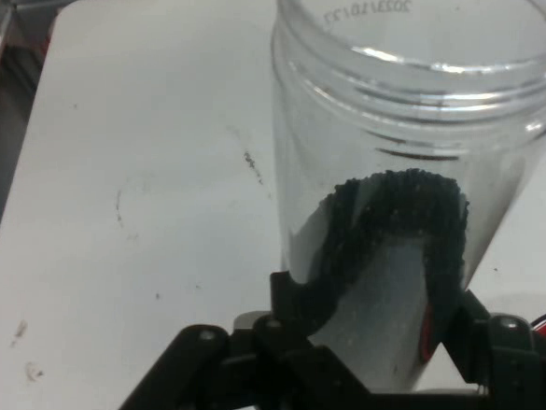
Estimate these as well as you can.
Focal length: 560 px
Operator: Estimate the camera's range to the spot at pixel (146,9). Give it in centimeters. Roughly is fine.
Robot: 63 centimetres
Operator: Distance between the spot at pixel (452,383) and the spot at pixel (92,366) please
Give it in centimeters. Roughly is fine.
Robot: 24 centimetres
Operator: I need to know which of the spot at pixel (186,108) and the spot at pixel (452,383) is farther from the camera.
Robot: The spot at pixel (186,108)
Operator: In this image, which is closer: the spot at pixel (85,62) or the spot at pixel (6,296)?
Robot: The spot at pixel (6,296)
